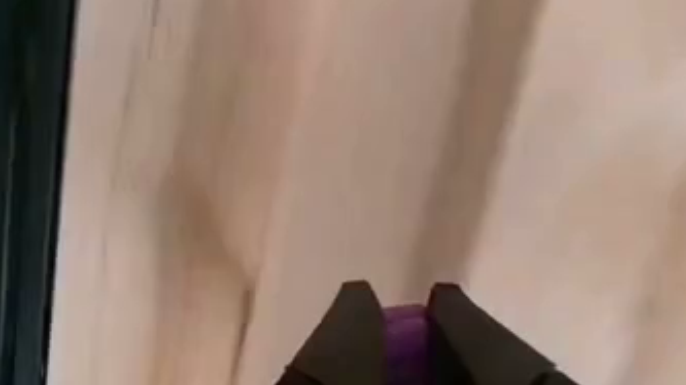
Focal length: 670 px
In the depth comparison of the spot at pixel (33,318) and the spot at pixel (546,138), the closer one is the spot at pixel (546,138).
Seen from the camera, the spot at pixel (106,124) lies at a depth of 15 centimeters.
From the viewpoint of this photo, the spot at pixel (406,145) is 14 centimeters away.
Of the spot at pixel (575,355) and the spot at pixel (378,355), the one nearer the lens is the spot at pixel (378,355).
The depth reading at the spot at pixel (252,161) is 15 centimeters.
